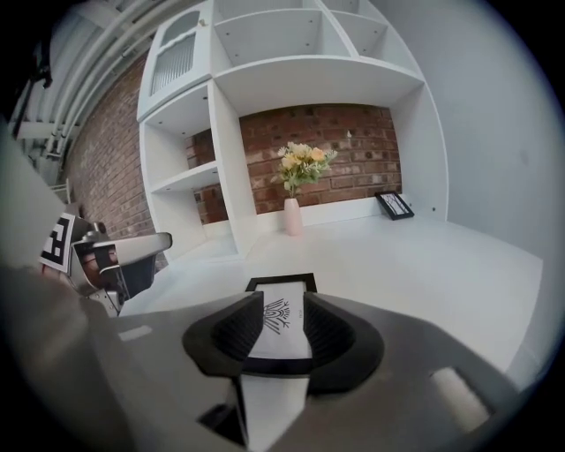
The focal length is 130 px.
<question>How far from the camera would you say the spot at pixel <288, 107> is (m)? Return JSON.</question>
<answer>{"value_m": 0.483}</answer>
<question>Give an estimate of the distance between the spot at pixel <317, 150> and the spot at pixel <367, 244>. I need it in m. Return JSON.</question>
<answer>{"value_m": 0.289}</answer>
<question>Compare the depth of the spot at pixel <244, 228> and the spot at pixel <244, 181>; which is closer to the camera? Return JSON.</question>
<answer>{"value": "spot at pixel <244, 228>"}</answer>
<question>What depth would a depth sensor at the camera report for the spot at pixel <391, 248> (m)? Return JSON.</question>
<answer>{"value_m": 0.259}</answer>
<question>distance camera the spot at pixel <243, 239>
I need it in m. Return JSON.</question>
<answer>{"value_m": 0.343}</answer>
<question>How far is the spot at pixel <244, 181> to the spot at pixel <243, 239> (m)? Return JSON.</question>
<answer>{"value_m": 0.212}</answer>
